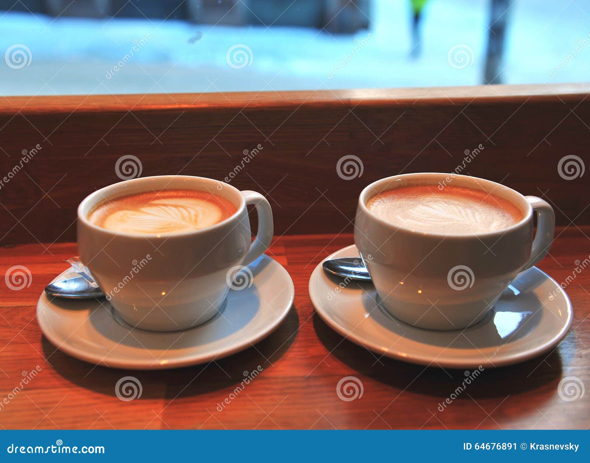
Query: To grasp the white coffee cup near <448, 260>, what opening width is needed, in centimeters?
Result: About 10.9 cm.
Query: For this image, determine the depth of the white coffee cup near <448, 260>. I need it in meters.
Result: About 0.474 m.
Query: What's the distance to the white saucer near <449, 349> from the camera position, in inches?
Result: About 19.3 in.
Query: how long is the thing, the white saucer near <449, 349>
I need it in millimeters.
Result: About 152 mm.
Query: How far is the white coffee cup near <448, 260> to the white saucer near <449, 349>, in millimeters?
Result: About 55 mm.
